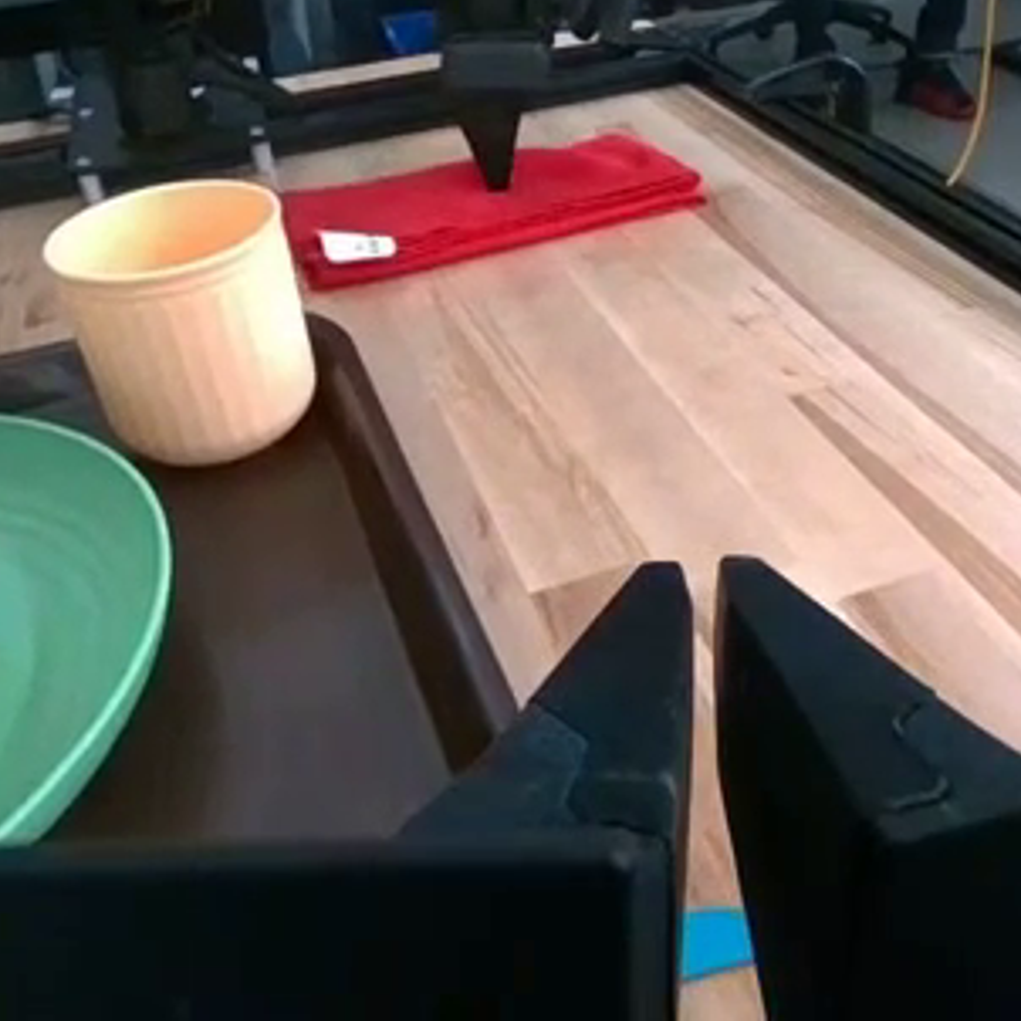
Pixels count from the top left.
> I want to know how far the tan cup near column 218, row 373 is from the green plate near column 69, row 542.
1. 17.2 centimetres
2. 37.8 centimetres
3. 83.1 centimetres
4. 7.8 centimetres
4. 7.8 centimetres
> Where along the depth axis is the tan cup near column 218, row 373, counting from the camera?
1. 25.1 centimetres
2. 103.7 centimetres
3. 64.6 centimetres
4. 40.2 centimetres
4. 40.2 centimetres
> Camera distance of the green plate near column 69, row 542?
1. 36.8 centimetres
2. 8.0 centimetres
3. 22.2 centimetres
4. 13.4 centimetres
1. 36.8 centimetres
